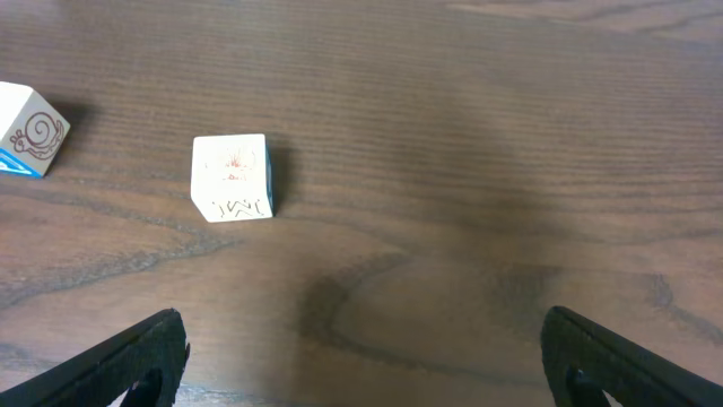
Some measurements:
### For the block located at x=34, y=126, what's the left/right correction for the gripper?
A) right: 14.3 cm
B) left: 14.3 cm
B

